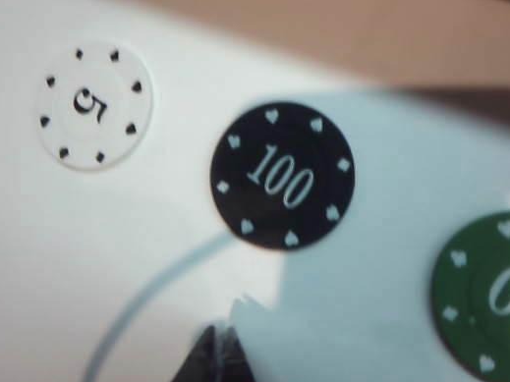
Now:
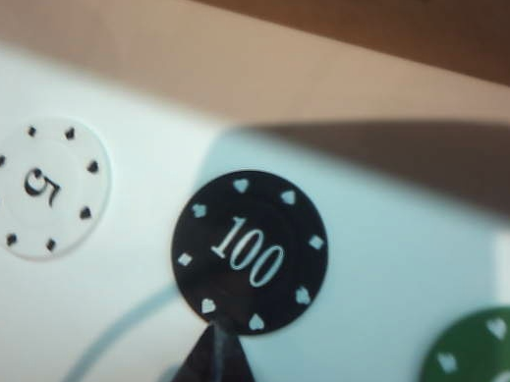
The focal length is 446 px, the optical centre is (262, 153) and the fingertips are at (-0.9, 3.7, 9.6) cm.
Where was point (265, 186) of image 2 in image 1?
[295, 116]
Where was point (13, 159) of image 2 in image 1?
[62, 80]
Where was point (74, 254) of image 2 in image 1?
[121, 166]
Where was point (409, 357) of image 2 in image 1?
[423, 257]
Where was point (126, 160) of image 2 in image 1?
[167, 83]
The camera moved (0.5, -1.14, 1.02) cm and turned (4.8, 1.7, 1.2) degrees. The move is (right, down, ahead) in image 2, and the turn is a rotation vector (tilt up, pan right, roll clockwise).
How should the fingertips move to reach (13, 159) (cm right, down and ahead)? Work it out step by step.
Same point in image 1: (62, 80)
Lens distortion: small
Corrected for the turn = (62, 80) rotated by (-4.8, -1.7, -1.2) degrees = (47, 122)
Parallax in y = 122 - 159 = -37 px
Pixels from centre = 122 - 153 = -31 px
Depth = (focal length * move down - pixels from centre * move ahead) / parallax = (446 * (-1.14) - (-31) * 1.02) / (-37) = (-508.44 - (-31.62)) / (-37) = -476.82 / (-37) = 12.9 cm
Right of the camera = (x - centre x) * depth / focal length = (13 - 262) * 12.9 / 446 = -7.2 cm
Down from the camera = (y - centre y) * depth / focal length = (159 - 153) * 12.9 / 446 = 0.2 cm
Offset = (right, down, depth) - fingertips = (-7.2, 0.2, 12.9) - (-0.9, 3.7, 9.6) = (-6.3, -3.5, 3.3) cm
If I closed now, would that point be between the fingertips? no
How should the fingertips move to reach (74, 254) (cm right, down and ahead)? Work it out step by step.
Same point in image 1: (121, 166)
Lens distortion: small
Corrected for the turn = (121, 166) rotated by (-4.8, -1.7, -1.2) degrees = (106, 207)
Parallax in y = 207 - 254 = -47 px
Pixels from centre = 207 - 153 = 54 px
Depth = (focal length * move down - pixels from centre * move ahead) / parallax = (446 * (-1.14) - 54 * 1.02) / (-47) = (-508.44 - 55.08) / (-47) = -563.52 / (-47) = 12.0 cm
Right of the camera = (x - centre x) * depth / focal length = (74 - 262) * 12.0 / 446 = -5.1 cm
Down from the camera = (y - centre y) * depth / focal length = (254 - 153) * 12.0 / 446 = 2.7 cm
Offset = (right, down, depth) - fingertips = (-5.1, 2.7, 12.0) - (-0.9, 3.7, 9.6) = (-4.2, -1.0, 2.4) cm
If I closed now, would that point be between the fingertips? no
